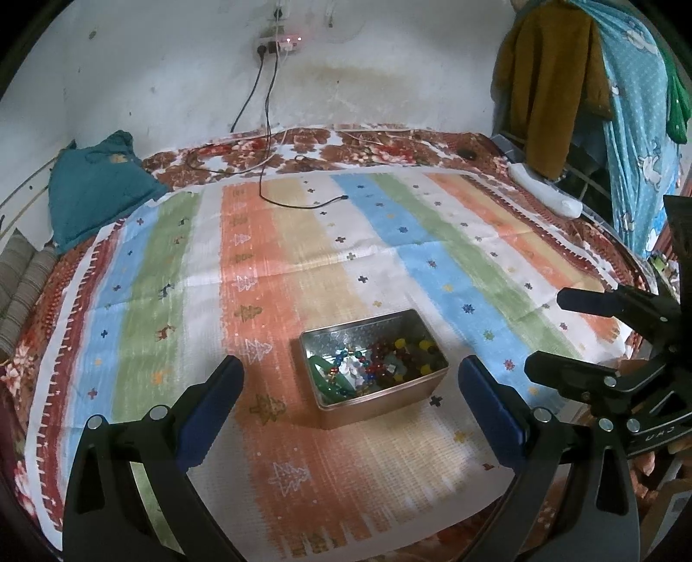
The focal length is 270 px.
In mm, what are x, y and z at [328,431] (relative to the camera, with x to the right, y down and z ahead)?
(-25, 159, 259)

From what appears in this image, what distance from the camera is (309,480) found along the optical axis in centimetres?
21.2

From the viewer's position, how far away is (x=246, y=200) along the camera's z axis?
60.8 centimetres

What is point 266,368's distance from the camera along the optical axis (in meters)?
0.304

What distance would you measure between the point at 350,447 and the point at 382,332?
0.479ft

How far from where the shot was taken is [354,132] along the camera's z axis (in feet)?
3.205

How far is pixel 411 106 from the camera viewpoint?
40.05 inches

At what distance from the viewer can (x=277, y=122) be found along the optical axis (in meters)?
0.909

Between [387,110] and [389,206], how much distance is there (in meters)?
0.697

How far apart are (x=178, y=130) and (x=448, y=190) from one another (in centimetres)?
105.8

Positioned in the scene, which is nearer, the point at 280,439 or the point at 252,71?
the point at 280,439

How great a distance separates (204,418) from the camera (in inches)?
2.91

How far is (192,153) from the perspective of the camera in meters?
0.791

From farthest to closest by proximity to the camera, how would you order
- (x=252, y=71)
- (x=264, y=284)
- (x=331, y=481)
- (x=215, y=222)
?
(x=252, y=71)
(x=215, y=222)
(x=264, y=284)
(x=331, y=481)

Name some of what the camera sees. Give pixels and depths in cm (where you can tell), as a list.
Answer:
- bed (389, 146): 96.0 cm
- teal pillow (95, 190)
- black cable (304, 208)
- metal tin (427, 391): 27.9 cm
- striped cloth (276, 259): 46.2 cm

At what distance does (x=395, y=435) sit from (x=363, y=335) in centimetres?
12.6

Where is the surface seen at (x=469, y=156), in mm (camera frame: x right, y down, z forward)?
(543, -591, 1031)

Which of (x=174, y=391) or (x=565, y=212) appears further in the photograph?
(x=565, y=212)
